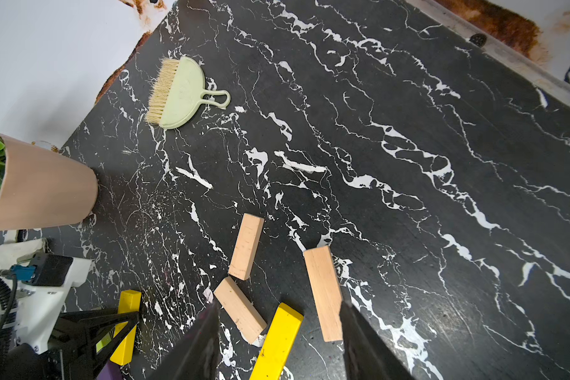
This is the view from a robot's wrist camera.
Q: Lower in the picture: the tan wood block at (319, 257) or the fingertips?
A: The fingertips
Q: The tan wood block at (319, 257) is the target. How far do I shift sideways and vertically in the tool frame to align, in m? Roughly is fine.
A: 0.04 metres to the right, then 0.08 metres down
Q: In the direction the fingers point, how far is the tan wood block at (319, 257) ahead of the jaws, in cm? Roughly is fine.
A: 12 centimetres
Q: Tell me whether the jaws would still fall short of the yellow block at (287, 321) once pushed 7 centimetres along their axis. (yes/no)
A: Yes
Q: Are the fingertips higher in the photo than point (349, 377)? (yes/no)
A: Yes
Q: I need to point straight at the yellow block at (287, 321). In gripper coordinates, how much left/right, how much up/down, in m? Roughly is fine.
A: 0.01 metres to the right, then 0.14 metres down
